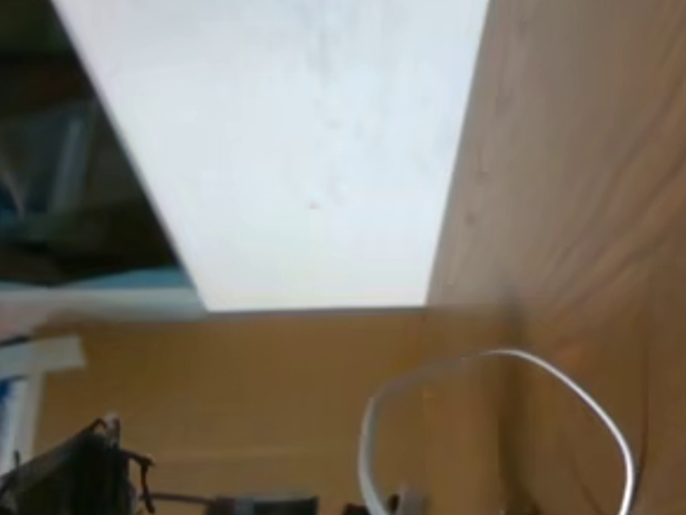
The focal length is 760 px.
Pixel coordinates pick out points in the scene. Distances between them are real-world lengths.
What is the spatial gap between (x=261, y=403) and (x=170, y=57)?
65.8 cm

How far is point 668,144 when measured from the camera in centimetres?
26.4

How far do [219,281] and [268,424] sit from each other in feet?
0.77

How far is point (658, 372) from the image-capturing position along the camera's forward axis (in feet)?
0.91

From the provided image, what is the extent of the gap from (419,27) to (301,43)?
0.11m

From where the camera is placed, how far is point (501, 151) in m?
0.58

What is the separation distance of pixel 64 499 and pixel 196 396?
118.4cm

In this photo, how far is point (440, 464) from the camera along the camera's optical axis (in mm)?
1035

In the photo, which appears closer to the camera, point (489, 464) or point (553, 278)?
point (553, 278)

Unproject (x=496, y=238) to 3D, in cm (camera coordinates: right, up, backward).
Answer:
(12.5, 1.5, -60.5)

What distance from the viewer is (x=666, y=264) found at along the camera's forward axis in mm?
267

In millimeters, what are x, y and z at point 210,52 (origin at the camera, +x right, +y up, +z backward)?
(-116, 185, -712)

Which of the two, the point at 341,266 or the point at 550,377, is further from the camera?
the point at 341,266

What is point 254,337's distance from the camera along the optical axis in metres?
1.28

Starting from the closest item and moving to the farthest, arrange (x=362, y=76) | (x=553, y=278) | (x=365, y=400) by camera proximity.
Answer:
(x=553, y=278)
(x=362, y=76)
(x=365, y=400)

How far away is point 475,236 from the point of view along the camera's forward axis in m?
0.71

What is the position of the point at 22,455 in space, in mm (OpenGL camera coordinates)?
(-450, -282, -1220)

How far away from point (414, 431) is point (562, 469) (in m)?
0.80

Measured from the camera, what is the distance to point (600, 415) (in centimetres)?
34.9

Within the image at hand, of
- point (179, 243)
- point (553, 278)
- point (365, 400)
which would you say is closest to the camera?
point (553, 278)

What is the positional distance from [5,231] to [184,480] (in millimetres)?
511

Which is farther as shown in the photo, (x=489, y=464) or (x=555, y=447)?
(x=489, y=464)

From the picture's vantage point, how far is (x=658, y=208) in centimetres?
27.3
